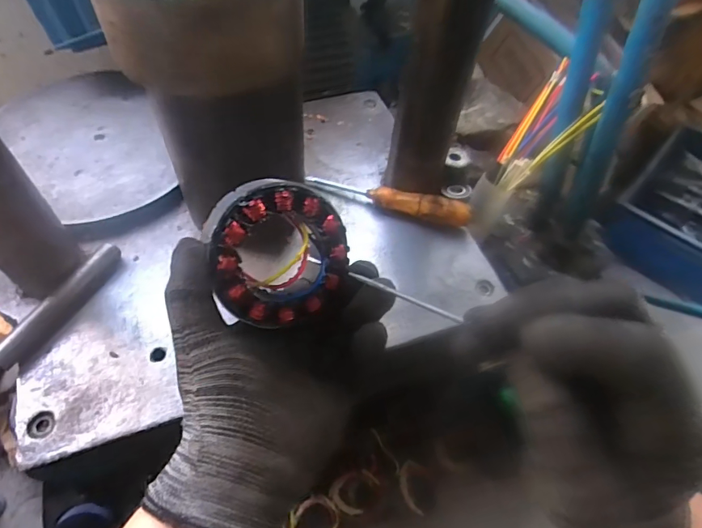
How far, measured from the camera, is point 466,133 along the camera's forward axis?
2.237 ft

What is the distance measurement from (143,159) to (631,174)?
98.9cm

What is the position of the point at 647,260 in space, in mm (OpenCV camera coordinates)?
(664, -8, 1017)

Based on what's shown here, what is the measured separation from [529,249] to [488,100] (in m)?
0.264

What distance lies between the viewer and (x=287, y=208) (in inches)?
10.32

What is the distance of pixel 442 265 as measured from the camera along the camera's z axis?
0.481 meters

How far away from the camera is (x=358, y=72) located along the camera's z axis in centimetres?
74.6

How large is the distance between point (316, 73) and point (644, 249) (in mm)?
809

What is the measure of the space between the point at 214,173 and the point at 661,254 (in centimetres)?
98.5

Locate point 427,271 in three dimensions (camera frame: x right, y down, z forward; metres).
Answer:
(0.080, 0.008, 0.475)

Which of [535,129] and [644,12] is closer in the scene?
[644,12]

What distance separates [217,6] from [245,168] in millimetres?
141

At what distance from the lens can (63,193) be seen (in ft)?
1.565

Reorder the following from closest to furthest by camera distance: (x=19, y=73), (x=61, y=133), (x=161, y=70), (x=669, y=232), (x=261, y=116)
(x=161, y=70), (x=261, y=116), (x=61, y=133), (x=19, y=73), (x=669, y=232)

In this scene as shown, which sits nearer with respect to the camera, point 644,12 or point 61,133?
point 644,12

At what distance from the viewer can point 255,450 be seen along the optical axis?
0.225m

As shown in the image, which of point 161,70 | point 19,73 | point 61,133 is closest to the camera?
point 161,70

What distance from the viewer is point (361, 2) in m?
0.773

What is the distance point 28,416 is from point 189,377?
238mm

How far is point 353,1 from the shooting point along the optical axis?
2.551 feet

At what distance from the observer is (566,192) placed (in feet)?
1.804

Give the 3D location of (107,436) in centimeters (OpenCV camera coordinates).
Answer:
(-19.7, 14.0, 36.1)

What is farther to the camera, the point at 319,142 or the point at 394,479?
the point at 394,479
